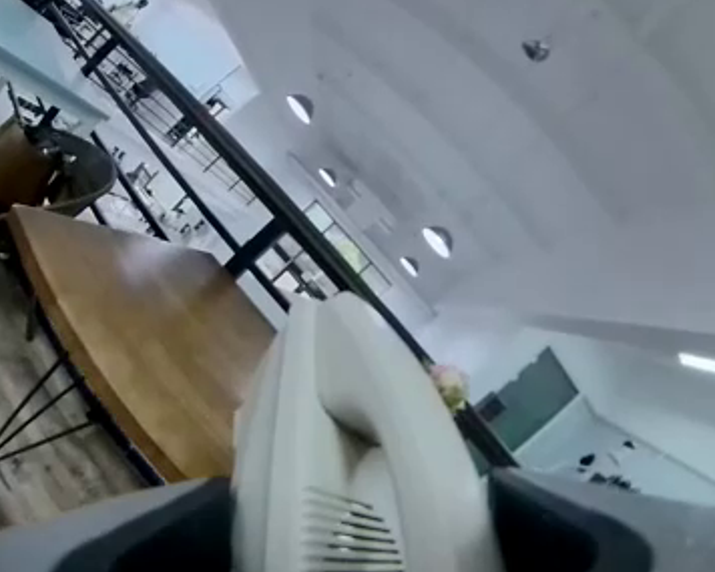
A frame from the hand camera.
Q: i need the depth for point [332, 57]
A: about 5.03 m
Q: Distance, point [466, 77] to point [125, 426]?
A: about 5.06 m
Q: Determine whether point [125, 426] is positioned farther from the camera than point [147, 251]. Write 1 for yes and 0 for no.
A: 0
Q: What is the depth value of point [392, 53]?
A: about 4.44 m
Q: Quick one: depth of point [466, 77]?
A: about 3.82 m
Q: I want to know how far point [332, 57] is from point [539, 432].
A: about 7.33 m
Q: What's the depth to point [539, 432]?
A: about 3.99 m
